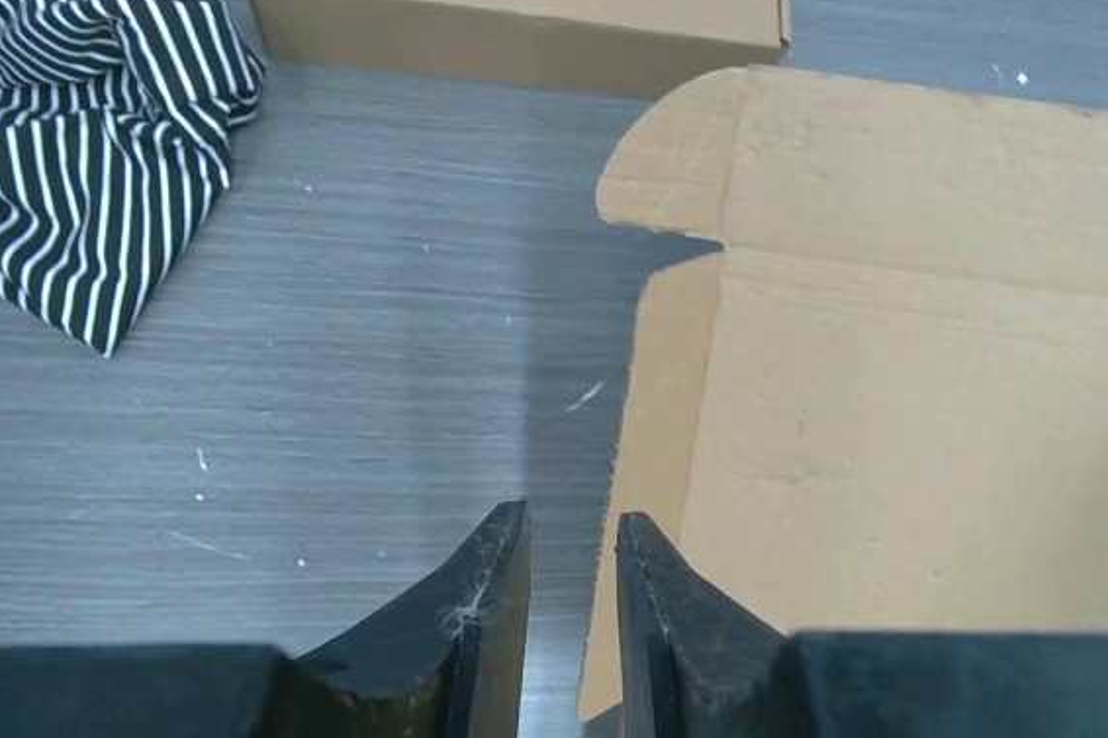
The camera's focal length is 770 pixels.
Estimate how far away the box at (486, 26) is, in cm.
38.2
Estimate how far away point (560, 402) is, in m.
0.392
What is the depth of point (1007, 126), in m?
0.217
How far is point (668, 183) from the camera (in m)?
0.224
